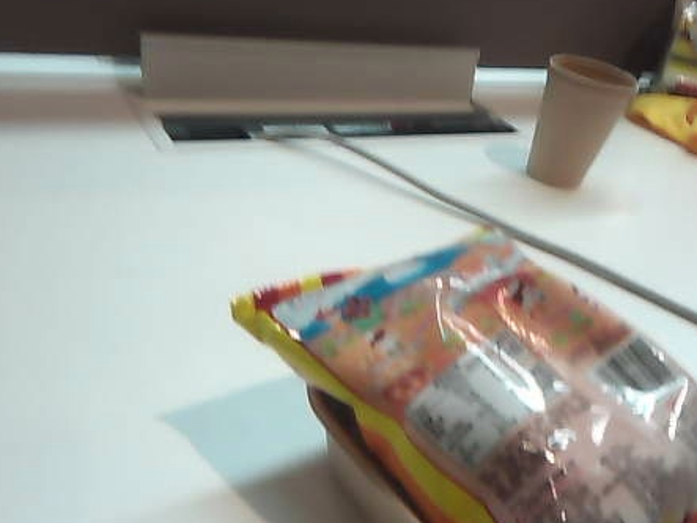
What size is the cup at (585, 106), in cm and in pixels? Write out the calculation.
Actual span ≈ 11.6 cm
Edges: (568, 187), (596, 59)
Apparent span = √((596 − 568)² + (187 − 59)²) = 131 px
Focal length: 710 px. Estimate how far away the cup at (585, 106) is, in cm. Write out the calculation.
Depth = focal length × actual span / apparent span = 710 × 11.6 / 131 = 62.9 cm
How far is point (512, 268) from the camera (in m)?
0.28
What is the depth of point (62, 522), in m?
0.28
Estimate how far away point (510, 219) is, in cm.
57.9
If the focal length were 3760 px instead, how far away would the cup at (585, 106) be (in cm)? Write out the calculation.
Depth = focal length × actual span / apparent span = 3760 × 11.6 / 131 = 332.9 cm
